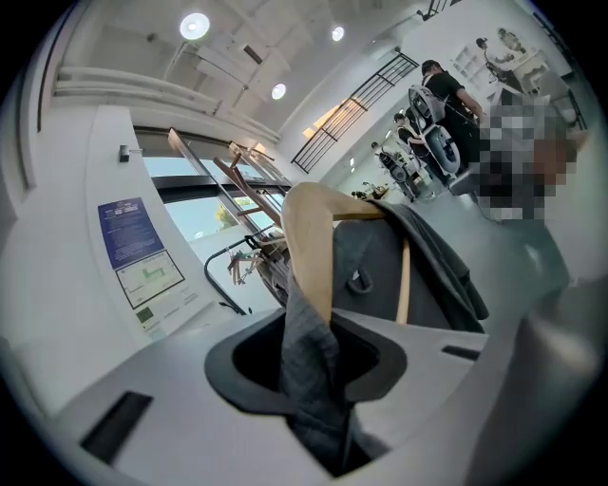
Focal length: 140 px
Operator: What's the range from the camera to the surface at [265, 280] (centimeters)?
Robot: 119.9 cm
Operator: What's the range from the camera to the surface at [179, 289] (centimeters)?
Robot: 55.3 cm
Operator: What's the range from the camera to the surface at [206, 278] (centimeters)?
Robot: 69.8 cm
